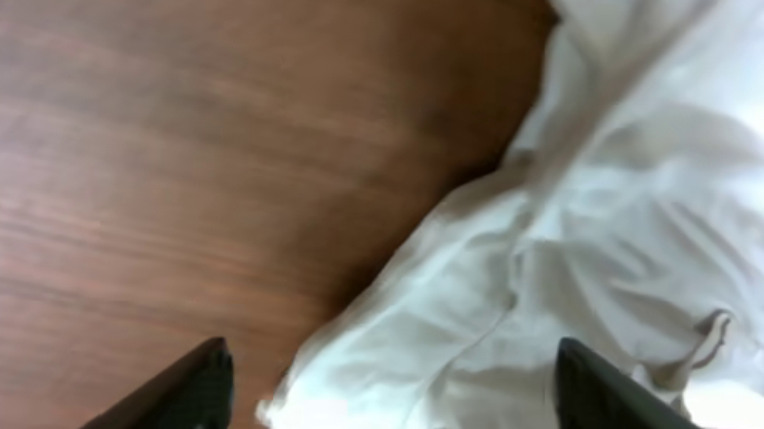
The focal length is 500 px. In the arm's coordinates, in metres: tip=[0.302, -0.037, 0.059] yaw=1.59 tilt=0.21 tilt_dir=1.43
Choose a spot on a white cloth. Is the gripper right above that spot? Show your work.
White cloth: pixel (669, 235)
Going straight down, the gripper lands at: (349, 184)
Offset right in the image ≈ 0.115 m
Offset up in the image ≈ -0.027 m
Image right, in the arm's axes = (cos(yaw), sin(yaw)) = (cos(1.59), sin(1.59)) = (-0.019, 1.000)
Image up, in the arm's axes = (-sin(yaw), cos(yaw)) = (-1.000, -0.019)
Move = offset right * image right + offset up * image up = 0.115 * (-0.019, 1.000) + (-0.027) * (-1.000, -0.019) = (0.025, 0.116) m
New position = tip + move = (0.302, -0.037) + (0.025, 0.116) = (0.327, 0.079) m
Length of the move = sqrt(0.025^2 + 0.116^2) = 0.119 m
Lined up (within 0.02 m)? 0.119 >= 0.02, so no
